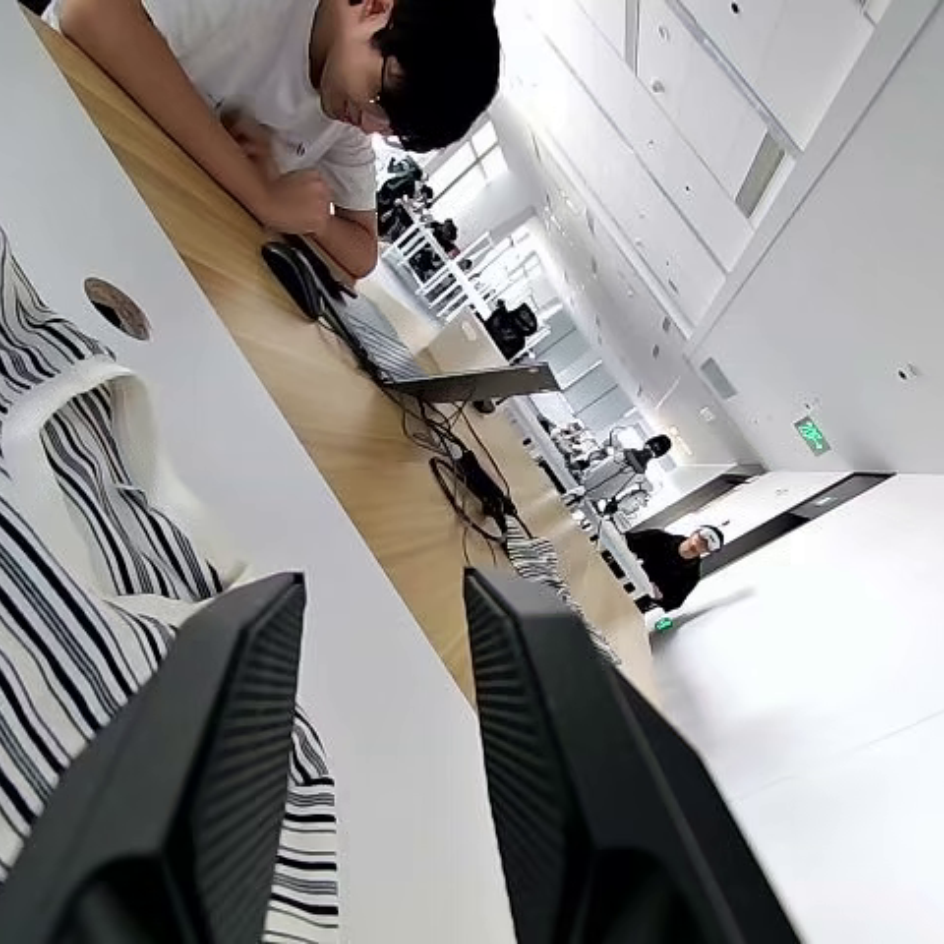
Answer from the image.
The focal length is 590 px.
Operator: How wide is the sleeve at (349, 172), for grasping purposes in centimeters? Return JSON.
Robot: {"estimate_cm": 7.6}
